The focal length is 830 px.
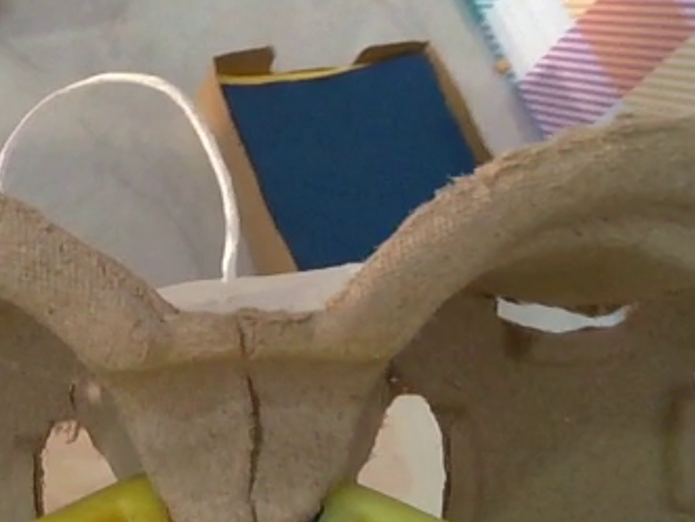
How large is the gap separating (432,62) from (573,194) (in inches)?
25.91

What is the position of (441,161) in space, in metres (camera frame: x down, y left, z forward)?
(-0.081, -0.073, 0.679)

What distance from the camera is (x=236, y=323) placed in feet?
0.261

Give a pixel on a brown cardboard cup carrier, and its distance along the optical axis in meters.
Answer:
[241,339], 0.079 meters

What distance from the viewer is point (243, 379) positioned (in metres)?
0.081

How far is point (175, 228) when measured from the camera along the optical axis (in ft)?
1.965

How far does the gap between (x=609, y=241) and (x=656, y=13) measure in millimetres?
694

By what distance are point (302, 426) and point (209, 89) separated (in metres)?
0.570

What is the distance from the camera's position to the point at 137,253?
22.72 inches

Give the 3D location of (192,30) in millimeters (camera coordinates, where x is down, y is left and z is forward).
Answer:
(-200, 134, 698)

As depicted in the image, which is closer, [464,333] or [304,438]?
[304,438]

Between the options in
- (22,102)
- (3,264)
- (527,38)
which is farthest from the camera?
(527,38)

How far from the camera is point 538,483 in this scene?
12.6cm

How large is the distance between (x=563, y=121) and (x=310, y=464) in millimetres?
775

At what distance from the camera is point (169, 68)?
667 mm

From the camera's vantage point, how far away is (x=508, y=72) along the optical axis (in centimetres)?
86.0

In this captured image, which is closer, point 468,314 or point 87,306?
point 87,306

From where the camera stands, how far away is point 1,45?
0.609 meters
